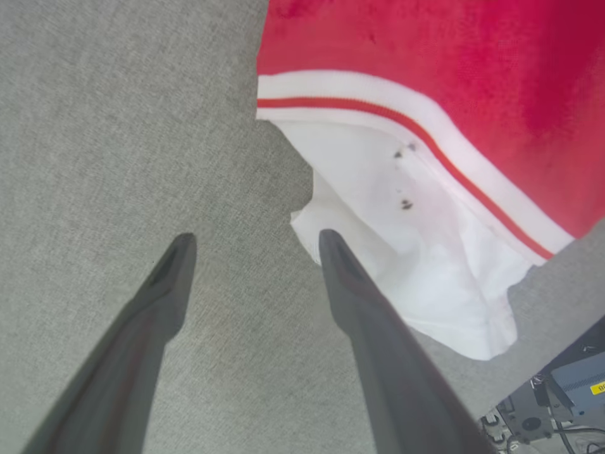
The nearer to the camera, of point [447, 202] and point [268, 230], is point [447, 202].
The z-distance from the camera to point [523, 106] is 12 centimeters.
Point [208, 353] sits 18 centimeters from the camera.
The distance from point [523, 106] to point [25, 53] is 22 centimeters.
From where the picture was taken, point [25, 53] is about 13 centimeters away.
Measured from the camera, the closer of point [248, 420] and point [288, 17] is point [288, 17].
